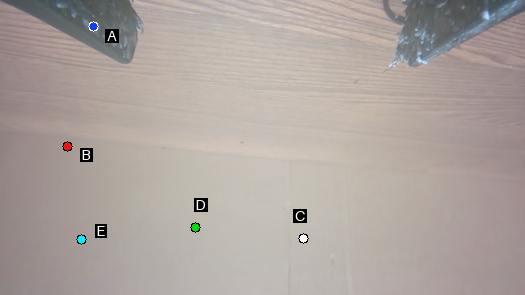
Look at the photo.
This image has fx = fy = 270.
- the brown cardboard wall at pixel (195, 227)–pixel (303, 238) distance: 9.3 in
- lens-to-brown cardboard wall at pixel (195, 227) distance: 22.1 in
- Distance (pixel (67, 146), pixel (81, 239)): 8.1 in
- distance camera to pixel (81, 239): 20.2 in
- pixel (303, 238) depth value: 23.3 in
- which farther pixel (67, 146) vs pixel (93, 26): pixel (67, 146)
